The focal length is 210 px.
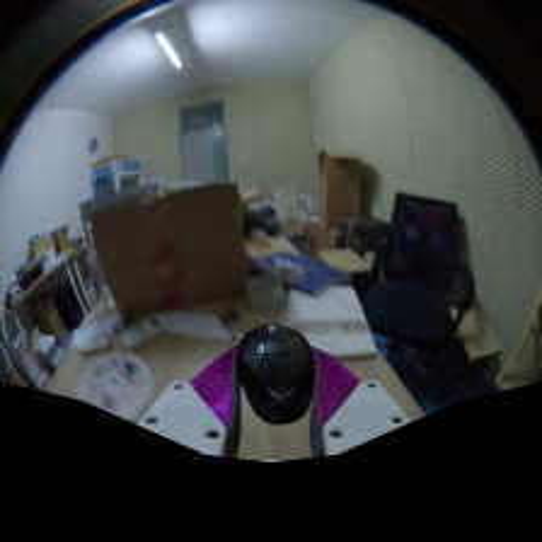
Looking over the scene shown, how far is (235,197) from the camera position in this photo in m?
0.492

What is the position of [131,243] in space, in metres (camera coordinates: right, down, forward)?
(-0.351, -0.069, 0.445)

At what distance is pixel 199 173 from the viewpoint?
325.9cm

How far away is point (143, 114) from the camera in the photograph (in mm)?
2607

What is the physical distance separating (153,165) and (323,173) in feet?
10.006

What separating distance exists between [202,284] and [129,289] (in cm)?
21.5

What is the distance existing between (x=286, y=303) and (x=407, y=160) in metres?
1.616

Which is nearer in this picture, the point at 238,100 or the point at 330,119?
the point at 330,119

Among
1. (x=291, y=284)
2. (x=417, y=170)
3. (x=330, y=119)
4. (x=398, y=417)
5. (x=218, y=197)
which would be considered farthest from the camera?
(x=330, y=119)

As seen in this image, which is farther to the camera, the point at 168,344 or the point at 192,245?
the point at 192,245

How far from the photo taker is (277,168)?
133.28 inches

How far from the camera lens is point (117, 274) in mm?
461

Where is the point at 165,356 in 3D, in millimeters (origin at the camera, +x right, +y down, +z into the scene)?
(-225, 184, 383)

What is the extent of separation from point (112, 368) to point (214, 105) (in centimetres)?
405.5

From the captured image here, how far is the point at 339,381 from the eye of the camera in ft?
0.342

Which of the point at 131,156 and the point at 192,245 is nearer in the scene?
the point at 192,245

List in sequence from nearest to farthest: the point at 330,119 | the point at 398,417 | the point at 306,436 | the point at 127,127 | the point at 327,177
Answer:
1. the point at 398,417
2. the point at 306,436
3. the point at 327,177
4. the point at 330,119
5. the point at 127,127

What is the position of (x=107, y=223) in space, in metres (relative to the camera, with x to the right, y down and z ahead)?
(-0.417, -0.119, 0.407)

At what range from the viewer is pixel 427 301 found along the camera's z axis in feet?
2.917

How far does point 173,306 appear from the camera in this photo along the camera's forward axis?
1.795ft

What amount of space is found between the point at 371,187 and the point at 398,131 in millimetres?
742

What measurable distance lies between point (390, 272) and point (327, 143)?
2.465 metres

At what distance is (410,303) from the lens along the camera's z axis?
898 mm
